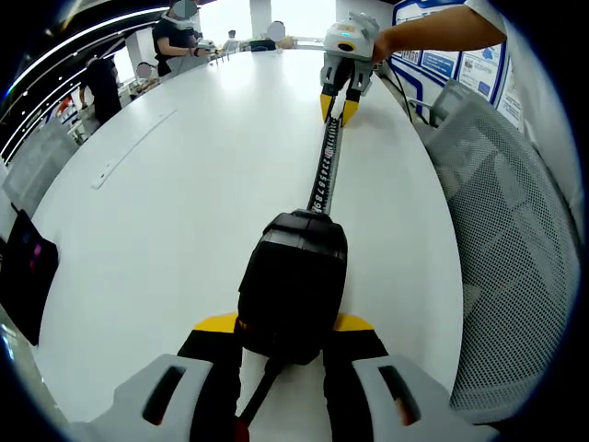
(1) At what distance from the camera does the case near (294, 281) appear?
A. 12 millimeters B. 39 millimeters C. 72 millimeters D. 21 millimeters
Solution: C.
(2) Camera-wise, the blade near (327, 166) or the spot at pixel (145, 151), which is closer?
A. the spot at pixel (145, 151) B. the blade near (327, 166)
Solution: B.
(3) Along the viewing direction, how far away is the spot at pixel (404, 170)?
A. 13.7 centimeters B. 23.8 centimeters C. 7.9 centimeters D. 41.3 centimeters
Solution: B.
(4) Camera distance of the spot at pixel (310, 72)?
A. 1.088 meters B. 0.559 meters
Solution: B.
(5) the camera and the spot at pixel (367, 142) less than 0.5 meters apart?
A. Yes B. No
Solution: A.
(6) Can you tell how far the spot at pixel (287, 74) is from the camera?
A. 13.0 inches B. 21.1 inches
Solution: B.
